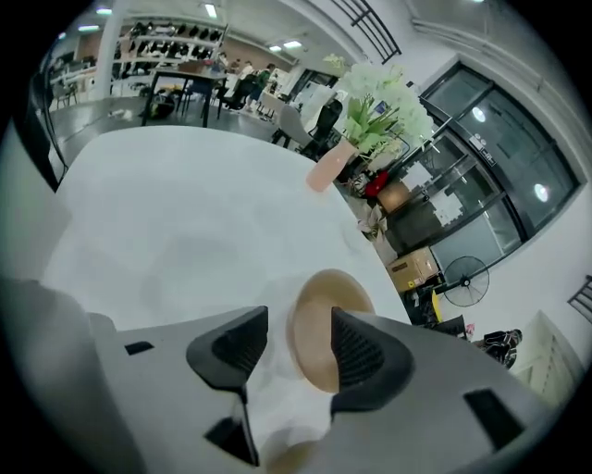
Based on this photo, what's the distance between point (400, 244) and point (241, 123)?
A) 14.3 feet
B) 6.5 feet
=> A) 14.3 feet
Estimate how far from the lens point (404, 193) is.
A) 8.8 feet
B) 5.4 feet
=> A) 8.8 feet
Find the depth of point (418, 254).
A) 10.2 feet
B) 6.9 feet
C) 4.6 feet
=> B) 6.9 feet
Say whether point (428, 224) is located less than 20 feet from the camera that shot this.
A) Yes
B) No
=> A) Yes
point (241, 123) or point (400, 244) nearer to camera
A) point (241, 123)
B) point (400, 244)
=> A) point (241, 123)
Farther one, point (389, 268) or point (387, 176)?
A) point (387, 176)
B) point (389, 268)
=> A) point (387, 176)
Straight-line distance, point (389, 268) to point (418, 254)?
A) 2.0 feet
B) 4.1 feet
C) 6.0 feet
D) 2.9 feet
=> A) 2.0 feet
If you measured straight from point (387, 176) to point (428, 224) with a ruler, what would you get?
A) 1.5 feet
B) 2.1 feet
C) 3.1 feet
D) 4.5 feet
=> D) 4.5 feet
